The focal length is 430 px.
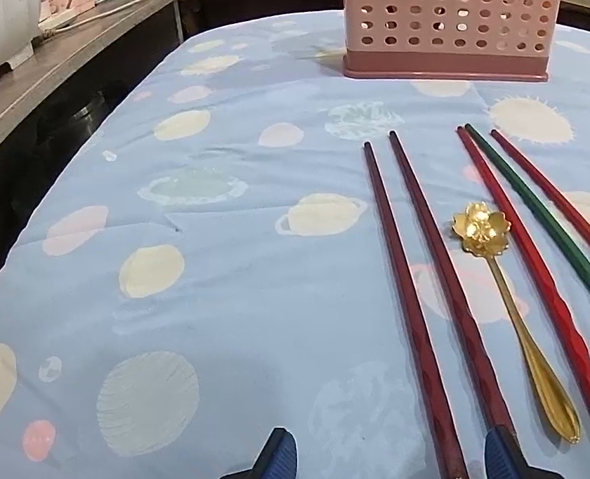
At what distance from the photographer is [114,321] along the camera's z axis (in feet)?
0.616

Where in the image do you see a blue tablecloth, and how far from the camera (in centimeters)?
[246, 257], 20.3 centimeters

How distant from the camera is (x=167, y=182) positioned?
0.265 meters

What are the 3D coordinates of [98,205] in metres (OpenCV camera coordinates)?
(-0.129, -0.027, 0.263)

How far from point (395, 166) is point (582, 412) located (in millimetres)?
166

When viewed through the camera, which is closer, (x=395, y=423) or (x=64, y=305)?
(x=395, y=423)

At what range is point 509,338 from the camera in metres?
0.149

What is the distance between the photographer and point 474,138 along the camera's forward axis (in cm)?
25.8

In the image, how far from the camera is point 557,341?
144 millimetres

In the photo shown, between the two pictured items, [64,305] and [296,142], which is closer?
[64,305]

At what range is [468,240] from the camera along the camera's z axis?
186 millimetres

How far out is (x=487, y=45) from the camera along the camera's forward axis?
31.6cm

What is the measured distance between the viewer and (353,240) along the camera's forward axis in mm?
201

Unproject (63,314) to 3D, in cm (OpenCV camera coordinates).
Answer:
(-12.1, 3.2, 19.8)

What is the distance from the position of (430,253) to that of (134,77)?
0.704 m

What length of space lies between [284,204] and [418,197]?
70 mm

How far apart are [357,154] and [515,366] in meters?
0.158

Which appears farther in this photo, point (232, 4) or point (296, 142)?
point (232, 4)
